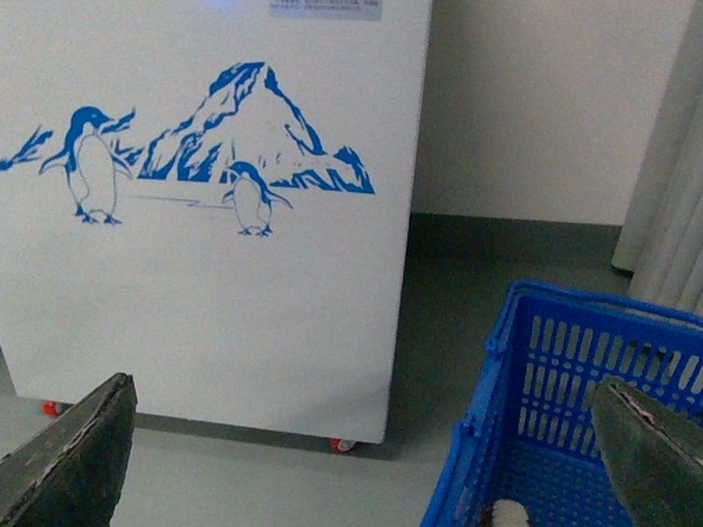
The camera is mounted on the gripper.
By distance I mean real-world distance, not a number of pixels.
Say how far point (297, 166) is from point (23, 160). I get 291 mm.
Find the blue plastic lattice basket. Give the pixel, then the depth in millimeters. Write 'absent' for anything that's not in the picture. (539, 388), 717 mm
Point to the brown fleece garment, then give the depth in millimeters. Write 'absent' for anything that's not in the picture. absent
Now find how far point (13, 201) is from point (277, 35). ~346 mm
